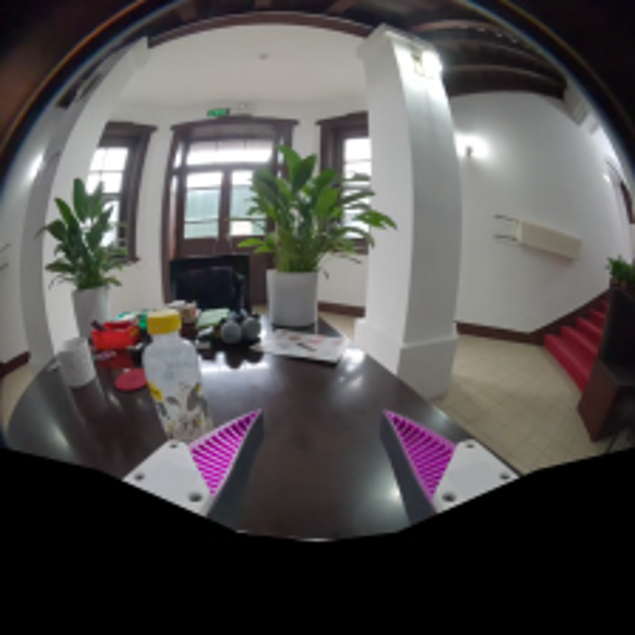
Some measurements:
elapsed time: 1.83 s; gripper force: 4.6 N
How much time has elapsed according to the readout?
1.83 s
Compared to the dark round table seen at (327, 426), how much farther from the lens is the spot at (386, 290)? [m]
1.10 meters
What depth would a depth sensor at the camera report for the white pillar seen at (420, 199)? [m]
1.10 meters
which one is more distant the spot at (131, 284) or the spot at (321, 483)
The spot at (131, 284)
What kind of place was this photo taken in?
It is an indoor hall with white walls, dark wooden window frames and a staircase.
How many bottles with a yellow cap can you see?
Just one
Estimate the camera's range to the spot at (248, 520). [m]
0.16 meters
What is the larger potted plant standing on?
The dark, shiny table
